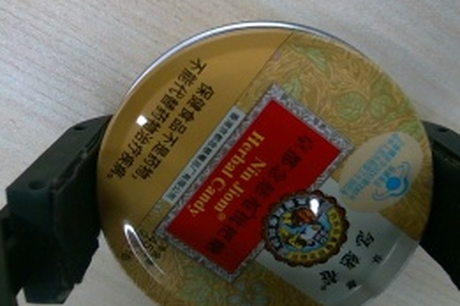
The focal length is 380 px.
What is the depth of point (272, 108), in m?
0.065
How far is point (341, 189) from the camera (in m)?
0.069
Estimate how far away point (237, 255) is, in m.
0.071
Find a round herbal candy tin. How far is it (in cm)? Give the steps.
Position in the image: (265, 171)
Edge pixels: (97, 174), (430, 174)
Size in the image = 430 - 97 = 333 px
True size ≈ 6.1 cm
Distance = focal length · true size / size in the image = 380 · 6.1 / 333 = 7.0 cm
